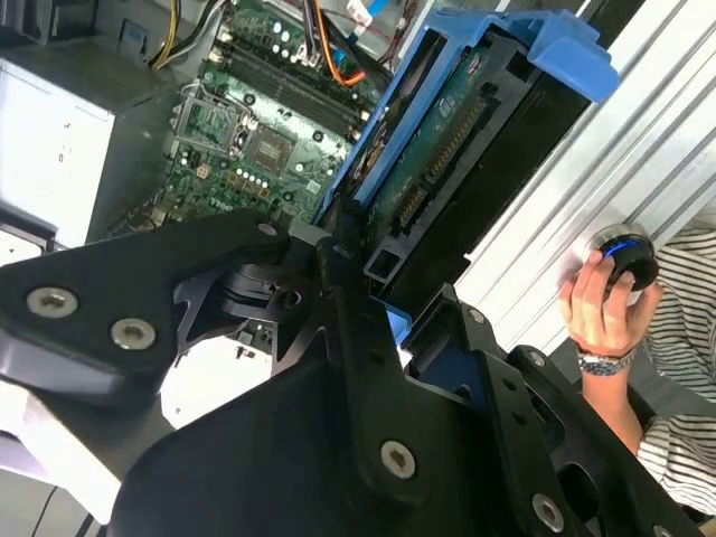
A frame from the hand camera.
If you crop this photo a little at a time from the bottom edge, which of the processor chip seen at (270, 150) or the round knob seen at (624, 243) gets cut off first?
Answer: The round knob.
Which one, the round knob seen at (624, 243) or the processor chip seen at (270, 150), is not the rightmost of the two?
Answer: The processor chip.
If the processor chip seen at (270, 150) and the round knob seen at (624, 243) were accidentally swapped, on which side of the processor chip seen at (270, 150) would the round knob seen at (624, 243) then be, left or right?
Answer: Left.
